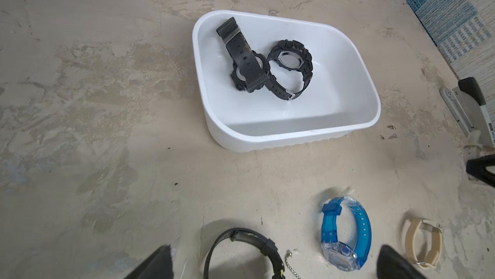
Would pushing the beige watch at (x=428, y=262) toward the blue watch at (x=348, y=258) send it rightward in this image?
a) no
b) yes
a
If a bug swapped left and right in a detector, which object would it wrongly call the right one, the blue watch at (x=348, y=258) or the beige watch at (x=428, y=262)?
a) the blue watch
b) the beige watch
a
